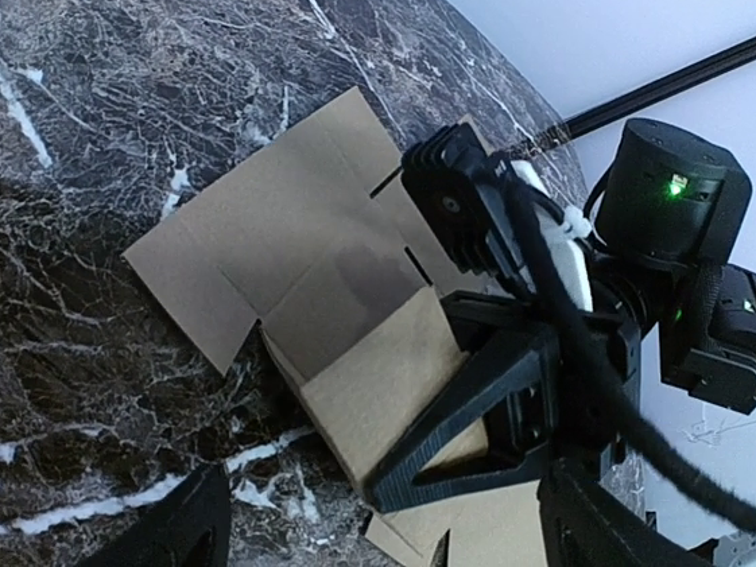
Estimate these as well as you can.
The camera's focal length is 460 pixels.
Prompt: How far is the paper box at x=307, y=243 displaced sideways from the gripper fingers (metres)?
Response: Probably 0.039 metres left.

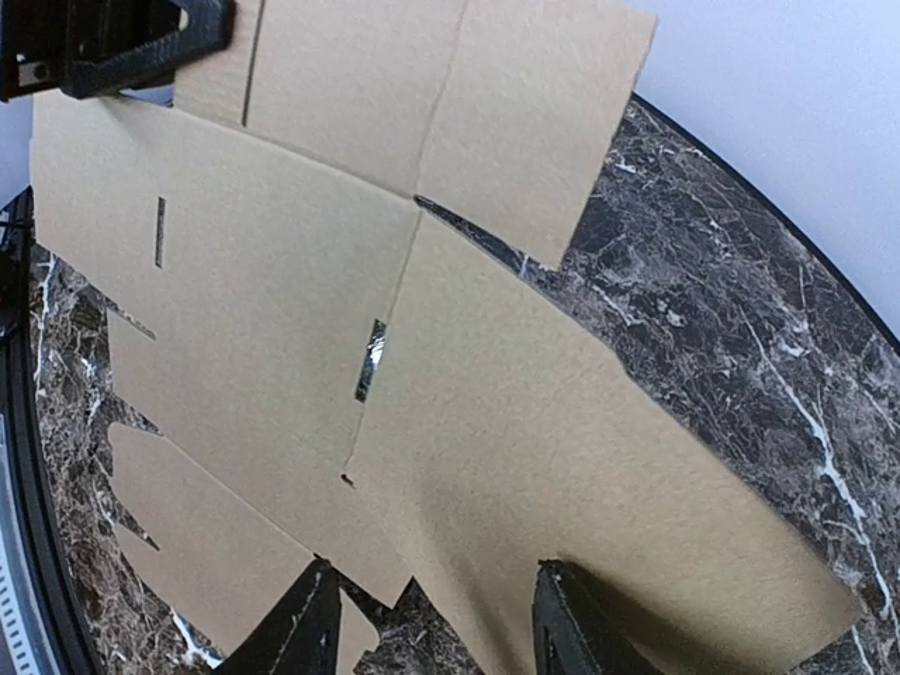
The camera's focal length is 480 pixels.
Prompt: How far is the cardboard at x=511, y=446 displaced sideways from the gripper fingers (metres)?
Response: Probably 0.017 metres right.

